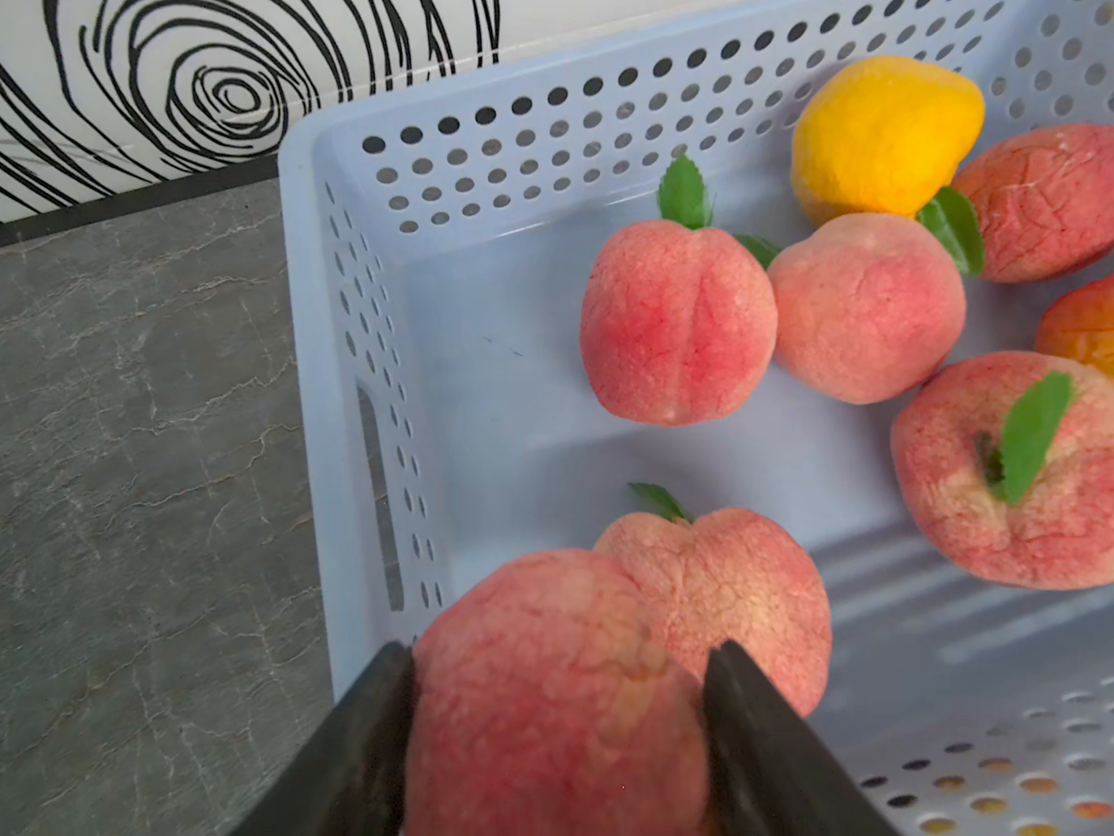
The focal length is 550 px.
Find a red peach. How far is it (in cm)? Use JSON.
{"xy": [559, 742], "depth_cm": 7.6}
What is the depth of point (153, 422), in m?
0.245
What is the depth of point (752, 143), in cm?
27.0
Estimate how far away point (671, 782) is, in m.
0.079
